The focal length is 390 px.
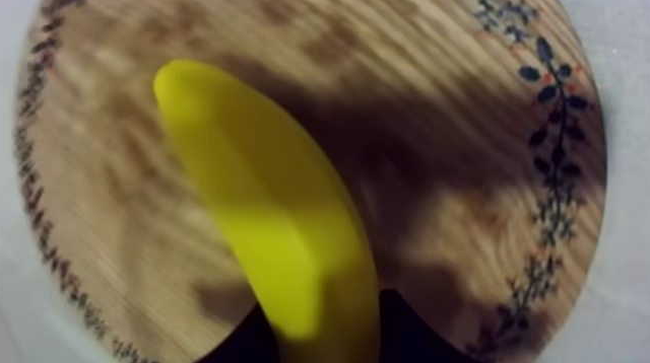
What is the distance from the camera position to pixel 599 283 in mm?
157

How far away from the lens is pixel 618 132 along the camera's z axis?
0.434 ft

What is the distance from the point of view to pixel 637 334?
0.159m

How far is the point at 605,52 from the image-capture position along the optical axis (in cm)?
12.3

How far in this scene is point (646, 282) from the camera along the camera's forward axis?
5.88 inches

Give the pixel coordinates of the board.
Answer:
(456,143)

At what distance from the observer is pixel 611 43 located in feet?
0.397

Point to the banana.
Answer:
(273,224)

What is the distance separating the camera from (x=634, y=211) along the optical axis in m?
0.141

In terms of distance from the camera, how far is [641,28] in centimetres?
11.4
